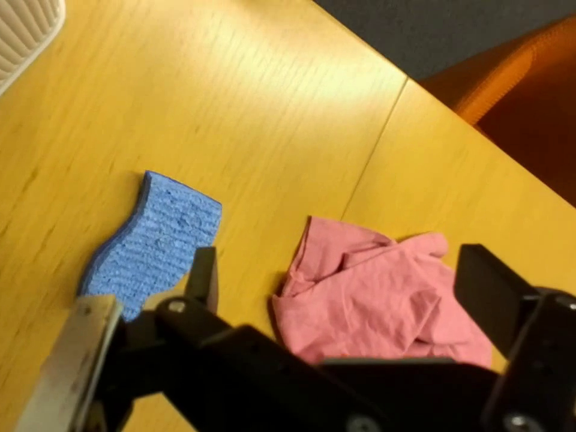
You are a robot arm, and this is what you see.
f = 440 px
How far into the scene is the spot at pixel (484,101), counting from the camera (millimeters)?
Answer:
Around 617 millimeters.
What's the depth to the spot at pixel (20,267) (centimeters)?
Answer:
Around 29.7 centimeters.
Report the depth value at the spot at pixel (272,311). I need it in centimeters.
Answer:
Around 39.9 centimeters.
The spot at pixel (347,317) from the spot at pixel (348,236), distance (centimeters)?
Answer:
Around 7.8 centimeters.
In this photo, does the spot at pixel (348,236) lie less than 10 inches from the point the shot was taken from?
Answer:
No.
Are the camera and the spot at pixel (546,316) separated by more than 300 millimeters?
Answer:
No.
